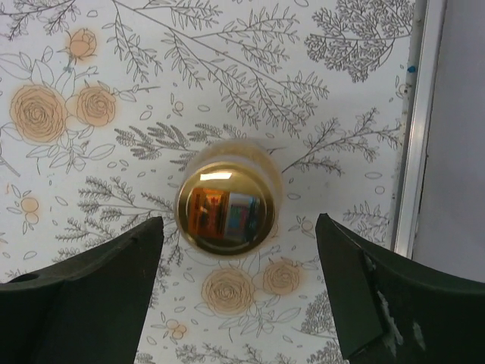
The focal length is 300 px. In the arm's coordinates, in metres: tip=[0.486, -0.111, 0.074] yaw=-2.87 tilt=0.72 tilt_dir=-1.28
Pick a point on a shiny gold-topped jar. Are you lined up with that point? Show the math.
Shiny gold-topped jar: at (226, 206)
Going straight down, the gripper lands at: (240, 223)
Offset right in the image ≈ -0.003 m
Offset up in the image ≈ 0.018 m
Image right, in the arm's axes = (cos(yaw), sin(yaw)) = (cos(-2.87), sin(-2.87)) = (-0.963, -0.268)
Image up, in the arm's axes = (-sin(yaw), cos(yaw)) = (0.268, -0.963)
Move = offset right × image right + offset up × image up = -0.003 × (-0.963, -0.268) + 0.018 × (0.268, -0.963) = (0.008, -0.017) m
Target = tip + move = (0.486, -0.111) + (0.008, -0.017) = (0.494, -0.128) m
Distance to move = √(0.008² + (-0.017)²) = 0.019 m
Lined up (within 0.02 m)? 0.019 < 0.02, so yes
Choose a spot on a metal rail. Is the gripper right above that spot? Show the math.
Metal rail: at (413, 114)
Going straight down, the gripper lands at: (240, 223)
Offset right in the image ≈ 0.114 m
Offset up in the image ≈ 0.059 m
Image right, in the arm's axes = (cos(yaw), sin(yaw)) = (cos(-2.87), sin(-2.87)) = (-0.963, -0.268)
Image up, in the arm's axes = (-sin(yaw), cos(yaw)) = (0.268, -0.963)
Move = offset right × image right + offset up × image up = 0.114 × (-0.963, -0.268) + 0.059 × (0.268, -0.963) = (-0.094, -0.087) m
Target = tip + move = (0.486, -0.111) + (-0.094, -0.087) = (0.392, -0.198) m
Distance to move = √((-0.094)² + (-0.087)²) = 0.128 m
Lined up (within 0.02 m)? 0.128 ≥ 0.02, so no
